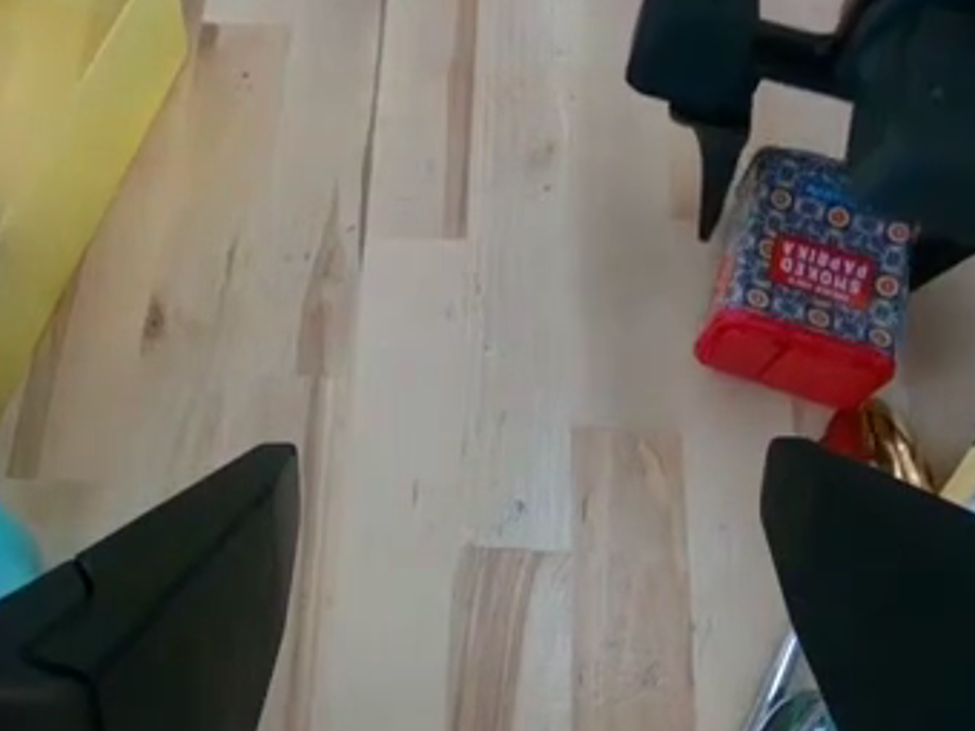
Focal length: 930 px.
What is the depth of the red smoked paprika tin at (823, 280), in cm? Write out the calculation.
Actual span ≈ 6.6 cm
Opposite edges: (723, 253), (903, 302)
Span in pixels = sqrt((903 - 723)^2 + (302 - 253)^2) = 187 px
Depth = focal length * actual span / span in pixels = 930 * 6.6 / 187 = 32.8 cm
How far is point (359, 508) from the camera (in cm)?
35.3
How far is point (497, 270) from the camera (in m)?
0.391
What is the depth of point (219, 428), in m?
0.366
